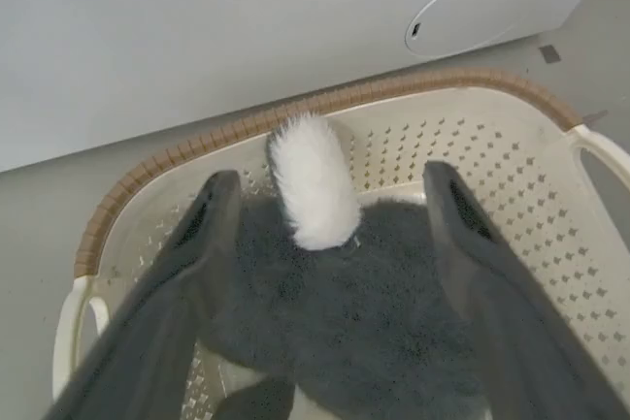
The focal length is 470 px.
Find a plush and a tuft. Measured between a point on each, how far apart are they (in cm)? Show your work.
Plush: at (352, 331), depth ≈ 27.2 cm
Tuft: at (315, 180), depth ≈ 27.7 cm
Offset across the image ≈ 8.9 cm
Depth offset = 27.7 - 27.2 = 0.5 cm
Distance = √(offset across the image² + depth offset²) = √(8.9² + 0.5²) = 8.9 cm
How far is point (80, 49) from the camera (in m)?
0.292
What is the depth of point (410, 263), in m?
0.281
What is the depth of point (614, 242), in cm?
26.6
